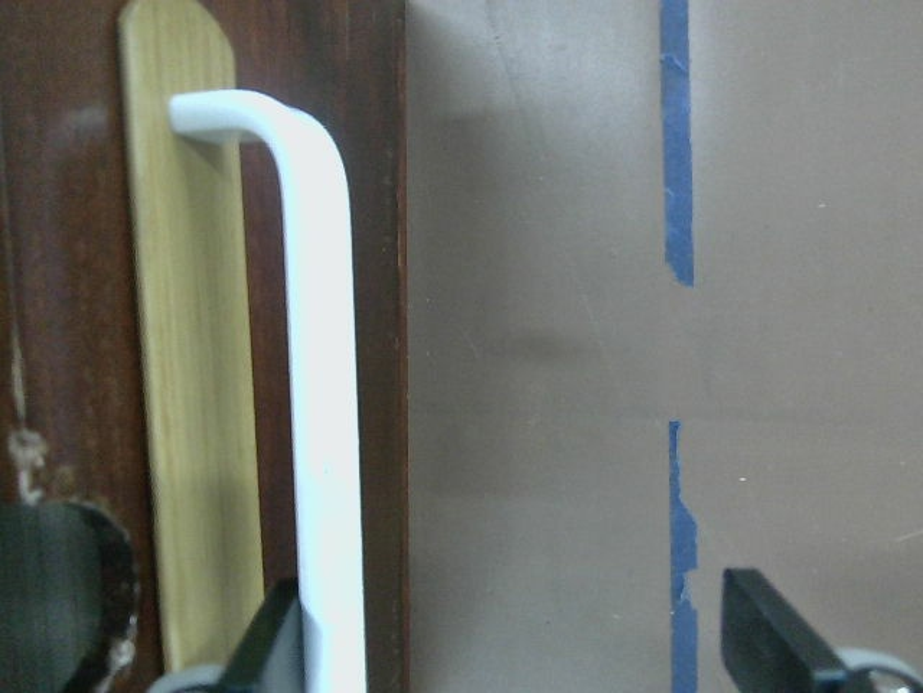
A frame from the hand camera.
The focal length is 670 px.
How much should the claw move across and up or down to aim at the white bar handle seen at <228, 114>?
=> Left by 0.058 m; up by 0.107 m
I want to know how far the white bar handle seen at <228, 114> is from the camera.
=> 0.131 m
